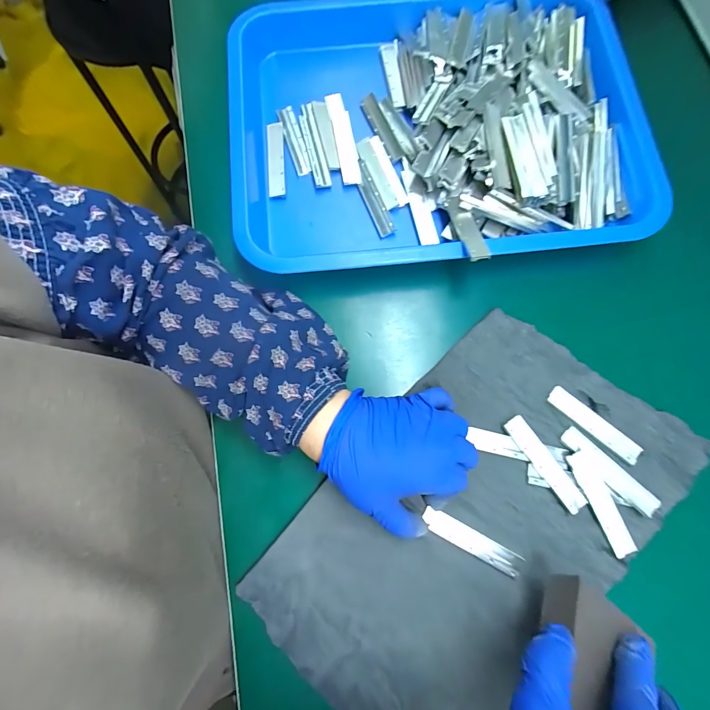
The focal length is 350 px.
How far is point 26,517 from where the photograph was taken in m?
0.155

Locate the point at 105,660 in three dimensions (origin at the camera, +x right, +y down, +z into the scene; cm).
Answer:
(-11.3, 13.8, 15.7)

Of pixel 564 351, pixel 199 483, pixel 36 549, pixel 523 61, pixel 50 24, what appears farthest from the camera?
pixel 50 24

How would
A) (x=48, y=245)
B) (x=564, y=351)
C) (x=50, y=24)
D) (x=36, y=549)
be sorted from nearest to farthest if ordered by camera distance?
1. (x=36, y=549)
2. (x=48, y=245)
3. (x=564, y=351)
4. (x=50, y=24)

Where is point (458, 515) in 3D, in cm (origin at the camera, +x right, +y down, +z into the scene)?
(8.2, 12.7, 27.7)

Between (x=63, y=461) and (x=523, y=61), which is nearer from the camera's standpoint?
(x=63, y=461)

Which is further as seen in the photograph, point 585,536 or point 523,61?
point 523,61

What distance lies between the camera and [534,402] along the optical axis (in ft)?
0.986

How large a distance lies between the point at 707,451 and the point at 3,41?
8.194 feet

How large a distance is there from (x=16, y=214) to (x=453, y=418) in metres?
0.293

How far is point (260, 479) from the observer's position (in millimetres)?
288

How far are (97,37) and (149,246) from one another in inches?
28.20

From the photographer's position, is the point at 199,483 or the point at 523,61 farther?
the point at 523,61

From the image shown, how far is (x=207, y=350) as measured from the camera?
0.245 meters

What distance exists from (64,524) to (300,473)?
0.155 m

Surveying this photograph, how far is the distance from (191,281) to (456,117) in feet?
0.933

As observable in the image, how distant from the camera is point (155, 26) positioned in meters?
0.583

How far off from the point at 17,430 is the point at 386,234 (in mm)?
296

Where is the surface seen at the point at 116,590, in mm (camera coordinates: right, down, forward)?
(-115, 114, 168)

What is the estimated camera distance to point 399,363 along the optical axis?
0.312 metres

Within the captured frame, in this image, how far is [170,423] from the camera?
23.8 centimetres

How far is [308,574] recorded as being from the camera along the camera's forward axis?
0.267 meters

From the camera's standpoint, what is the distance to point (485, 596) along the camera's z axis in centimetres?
26.6
